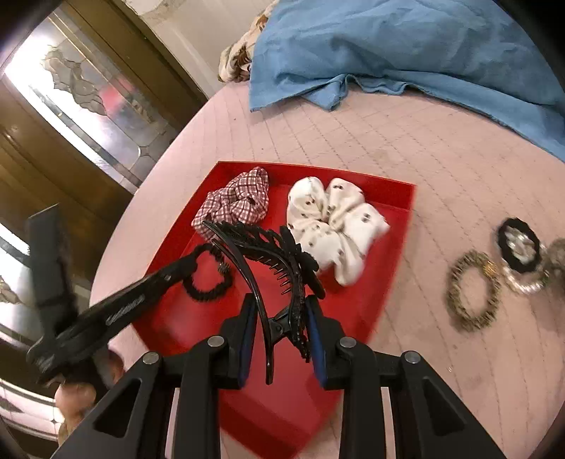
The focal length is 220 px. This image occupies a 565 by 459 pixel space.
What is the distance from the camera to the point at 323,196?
0.170 metres

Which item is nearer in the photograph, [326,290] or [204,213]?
[326,290]

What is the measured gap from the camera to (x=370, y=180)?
0.546 feet

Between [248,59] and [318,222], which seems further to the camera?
[248,59]

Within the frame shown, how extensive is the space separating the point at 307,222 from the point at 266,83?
36.2 centimetres

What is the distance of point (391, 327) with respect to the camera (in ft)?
0.456

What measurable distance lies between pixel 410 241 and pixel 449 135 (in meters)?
0.171

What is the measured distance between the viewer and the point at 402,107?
0.780 feet

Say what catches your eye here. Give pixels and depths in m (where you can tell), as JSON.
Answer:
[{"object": "white spotted scrunchie", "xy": [332, 222], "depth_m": 0.171}, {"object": "red tray", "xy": [388, 247], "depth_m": 0.164}, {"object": "glass door", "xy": [81, 95]}, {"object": "pink quilted bed", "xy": [441, 148], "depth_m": 0.182}, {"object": "tie", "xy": [208, 282]}, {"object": "gold bracelet", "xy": [473, 293]}]

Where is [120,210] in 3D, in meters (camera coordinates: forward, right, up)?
(0.721, -0.660, 0.140)

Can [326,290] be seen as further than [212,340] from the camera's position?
Yes

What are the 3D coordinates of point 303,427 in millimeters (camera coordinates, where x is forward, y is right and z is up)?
(122, 19, -141)

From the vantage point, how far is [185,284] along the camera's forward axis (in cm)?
19.6

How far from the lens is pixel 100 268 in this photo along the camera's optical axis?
1.330 feet

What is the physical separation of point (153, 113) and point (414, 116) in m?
0.963

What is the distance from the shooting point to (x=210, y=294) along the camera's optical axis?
0.682ft

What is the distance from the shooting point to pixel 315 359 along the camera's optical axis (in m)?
0.078

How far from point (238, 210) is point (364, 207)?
0.120 meters
